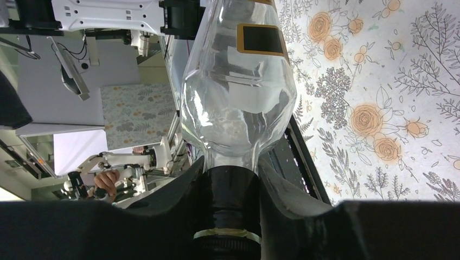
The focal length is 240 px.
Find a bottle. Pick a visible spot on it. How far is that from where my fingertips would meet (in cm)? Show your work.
Where the fingertips would meet: at (230, 161), depth: about 14.9 cm
Bottle: at (240, 94), depth: about 12.3 cm
Forward = object depth - fingertip depth = 12.3 - 14.9 = -2.6 cm
Right of the fingertips: about 0.5 cm
Down from the fingertips: about -3.8 cm
Distance = sqrt(forward^2 + right^2 + down^2) = sqrt((-2.6)^2 + 0.5^2 + (-3.8)^2) = 4.6 cm
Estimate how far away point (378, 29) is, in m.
0.26
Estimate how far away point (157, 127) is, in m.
2.30
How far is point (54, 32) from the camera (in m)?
0.44
